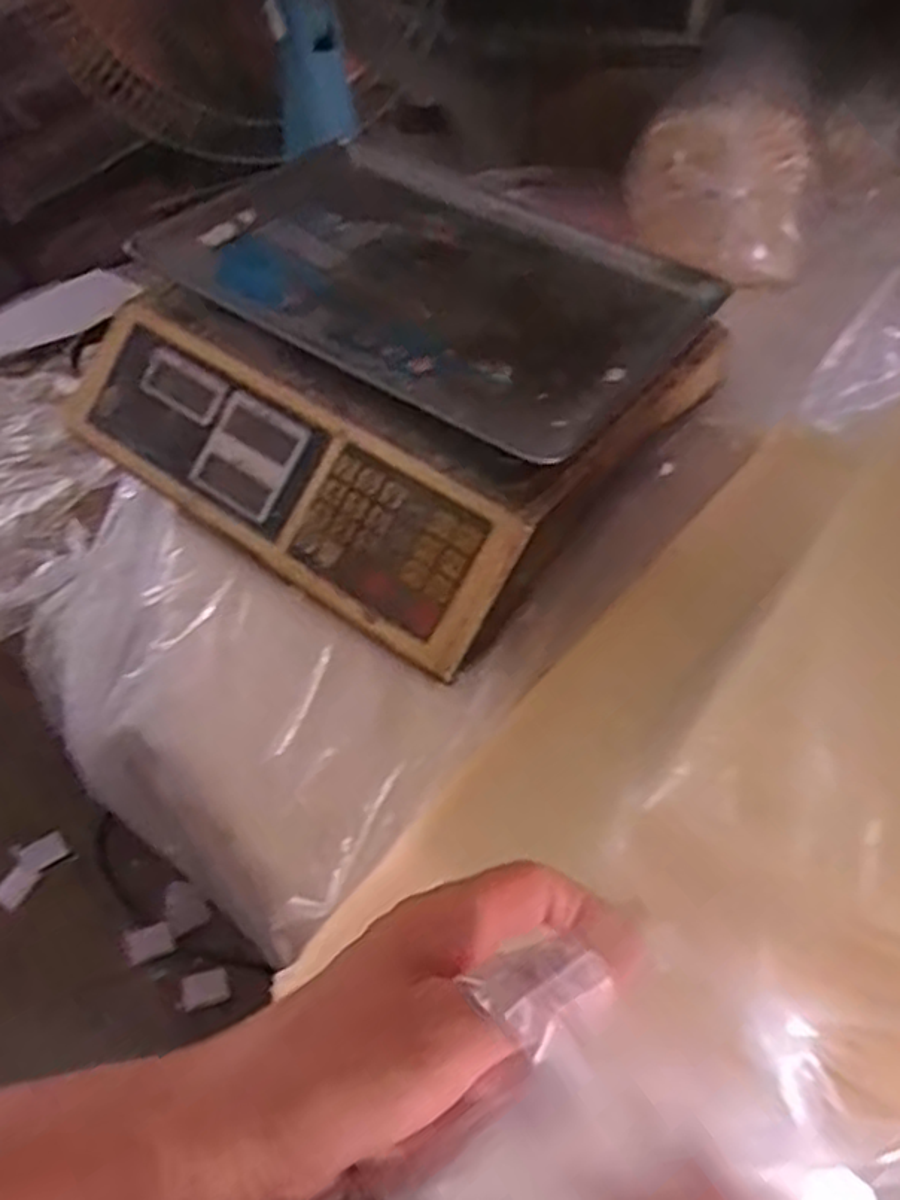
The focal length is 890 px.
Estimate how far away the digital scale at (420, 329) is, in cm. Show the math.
Edge pixels: (147, 229), (577, 524)
Physical span ≈ 34.8 cm
Span in pixels = √((577 - 147)² + (524 - 229)²) = 521 px
Depth = focal length × physical span / span in pixels = 890 × 34.8 / 521 = 59.4 cm
